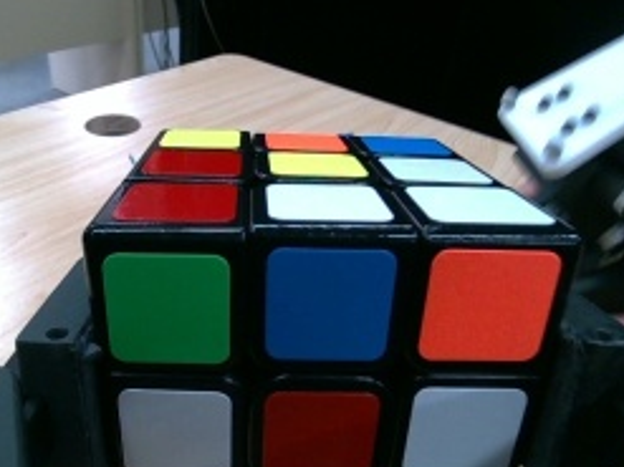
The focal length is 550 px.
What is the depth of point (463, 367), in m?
0.073
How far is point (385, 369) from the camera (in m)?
0.073
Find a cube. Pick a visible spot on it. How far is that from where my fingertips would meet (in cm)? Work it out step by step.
Where the fingertips would meet: at (291, 306), depth ≈ 11.2 cm
Cube: at (314, 352), depth ≈ 7.3 cm
Forward = object depth - fingertip depth = 7.3 - 11.2 = -3.9 cm
Right of the fingertips ≈ -0.1 cm
Down from the fingertips ≈ 0.4 cm
Straight-line distance = √(forward² + right² + down²) = √((-3.9)² + (-0.1)² + 0.4²) = 3.9 cm
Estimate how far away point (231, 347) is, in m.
0.073
